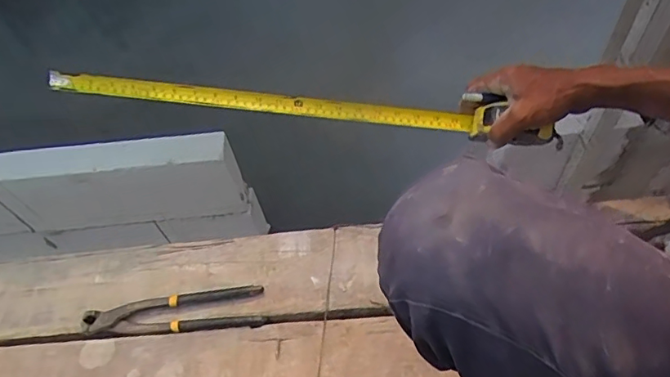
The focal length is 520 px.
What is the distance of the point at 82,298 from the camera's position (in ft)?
2.248

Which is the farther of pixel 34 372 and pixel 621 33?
pixel 621 33

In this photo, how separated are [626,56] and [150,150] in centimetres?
85.1

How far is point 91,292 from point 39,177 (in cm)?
49.7

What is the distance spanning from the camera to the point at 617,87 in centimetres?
52.2

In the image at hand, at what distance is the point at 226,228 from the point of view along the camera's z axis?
4.138ft

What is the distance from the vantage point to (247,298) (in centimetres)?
64.0

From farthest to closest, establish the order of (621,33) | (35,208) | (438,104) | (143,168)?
1. (438,104)
2. (35,208)
3. (143,168)
4. (621,33)

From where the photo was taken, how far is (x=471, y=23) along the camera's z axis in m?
1.423

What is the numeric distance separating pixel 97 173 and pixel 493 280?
37.70 inches

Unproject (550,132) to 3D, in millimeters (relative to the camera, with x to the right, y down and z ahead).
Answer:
(252, -65, 602)

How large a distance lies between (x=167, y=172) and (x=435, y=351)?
84.0cm

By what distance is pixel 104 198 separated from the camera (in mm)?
1148

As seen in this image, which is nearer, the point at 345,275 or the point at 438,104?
the point at 345,275

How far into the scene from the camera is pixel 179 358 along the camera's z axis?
2.019 feet

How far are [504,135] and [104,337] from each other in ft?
1.748

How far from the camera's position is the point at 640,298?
31.7 centimetres

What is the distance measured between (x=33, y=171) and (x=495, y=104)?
0.921 m

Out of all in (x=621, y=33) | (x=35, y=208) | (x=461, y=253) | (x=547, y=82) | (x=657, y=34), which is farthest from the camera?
(x=35, y=208)

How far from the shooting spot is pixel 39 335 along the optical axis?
66.6 cm

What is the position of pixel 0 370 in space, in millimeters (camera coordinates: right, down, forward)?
(-403, 219, 645)

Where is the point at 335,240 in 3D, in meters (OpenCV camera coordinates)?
(0.001, 0.066, 0.669)

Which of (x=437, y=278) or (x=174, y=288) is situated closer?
(x=437, y=278)
